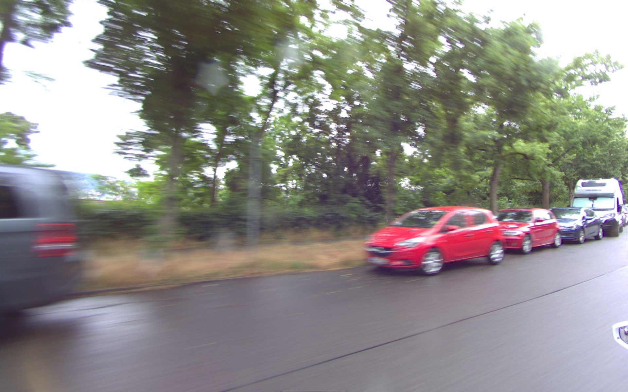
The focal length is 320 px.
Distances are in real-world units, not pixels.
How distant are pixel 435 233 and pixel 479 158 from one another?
26.7 feet

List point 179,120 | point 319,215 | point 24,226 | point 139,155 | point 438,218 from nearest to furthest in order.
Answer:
point 24,226 → point 179,120 → point 438,218 → point 139,155 → point 319,215

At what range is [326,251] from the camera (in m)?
8.87

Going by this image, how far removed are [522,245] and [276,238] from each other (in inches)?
325

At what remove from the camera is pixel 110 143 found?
9.15 metres

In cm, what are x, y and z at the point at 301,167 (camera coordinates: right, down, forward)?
(-86, -173, 1894)

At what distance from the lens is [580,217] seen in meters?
13.6

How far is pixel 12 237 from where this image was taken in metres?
3.32

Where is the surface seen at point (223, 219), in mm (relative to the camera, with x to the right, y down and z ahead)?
(-3252, 704, 11293)

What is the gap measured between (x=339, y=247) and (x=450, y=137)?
614cm

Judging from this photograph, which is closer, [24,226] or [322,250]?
[24,226]

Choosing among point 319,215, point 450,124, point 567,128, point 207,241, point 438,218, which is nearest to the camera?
point 438,218

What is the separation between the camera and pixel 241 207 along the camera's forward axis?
1184cm

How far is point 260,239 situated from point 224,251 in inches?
120

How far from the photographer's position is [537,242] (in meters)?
11.0

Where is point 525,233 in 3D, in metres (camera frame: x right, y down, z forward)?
(6.81, 1.09, 10.48)

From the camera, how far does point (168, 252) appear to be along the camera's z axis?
23.2 feet

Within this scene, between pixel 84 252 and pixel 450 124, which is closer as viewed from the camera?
pixel 84 252

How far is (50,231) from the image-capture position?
353cm

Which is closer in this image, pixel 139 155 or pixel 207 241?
pixel 139 155

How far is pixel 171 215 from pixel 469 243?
691 centimetres

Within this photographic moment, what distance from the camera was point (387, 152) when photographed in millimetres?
10637

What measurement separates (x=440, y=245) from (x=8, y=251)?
7117 mm
